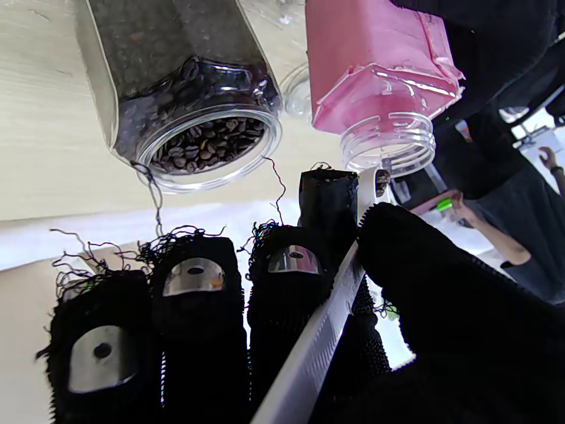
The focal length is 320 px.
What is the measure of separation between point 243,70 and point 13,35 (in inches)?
7.09

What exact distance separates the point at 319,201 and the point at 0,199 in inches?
17.25

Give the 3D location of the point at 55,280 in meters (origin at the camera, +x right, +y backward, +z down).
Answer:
(-0.301, -0.416, 0.091)

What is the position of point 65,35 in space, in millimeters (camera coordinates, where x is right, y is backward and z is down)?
(-163, -235, -133)

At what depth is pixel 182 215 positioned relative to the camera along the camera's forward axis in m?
0.605

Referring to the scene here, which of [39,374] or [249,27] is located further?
[39,374]

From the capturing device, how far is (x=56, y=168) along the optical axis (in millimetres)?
367

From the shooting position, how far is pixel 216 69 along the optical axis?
0.550 ft

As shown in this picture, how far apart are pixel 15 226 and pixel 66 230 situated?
0.059 metres

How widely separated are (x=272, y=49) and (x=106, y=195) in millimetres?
318

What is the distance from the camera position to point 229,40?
0.178 metres

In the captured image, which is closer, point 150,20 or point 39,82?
point 150,20

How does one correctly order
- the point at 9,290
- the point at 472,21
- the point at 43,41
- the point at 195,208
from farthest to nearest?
the point at 195,208 → the point at 9,290 → the point at 43,41 → the point at 472,21

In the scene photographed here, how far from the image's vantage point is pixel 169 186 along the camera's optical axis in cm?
22.2

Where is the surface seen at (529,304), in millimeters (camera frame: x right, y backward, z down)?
(46, -60, 17)

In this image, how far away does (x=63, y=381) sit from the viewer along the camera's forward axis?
0.061 meters

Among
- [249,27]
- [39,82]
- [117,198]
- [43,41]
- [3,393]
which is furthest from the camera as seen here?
[117,198]

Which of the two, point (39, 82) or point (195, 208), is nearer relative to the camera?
point (39, 82)

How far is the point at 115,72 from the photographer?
0.169 m

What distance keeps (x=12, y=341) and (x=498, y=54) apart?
1.702 ft

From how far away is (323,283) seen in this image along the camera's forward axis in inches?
2.98

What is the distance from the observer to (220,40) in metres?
0.175

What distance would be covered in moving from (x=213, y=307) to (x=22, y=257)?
473mm
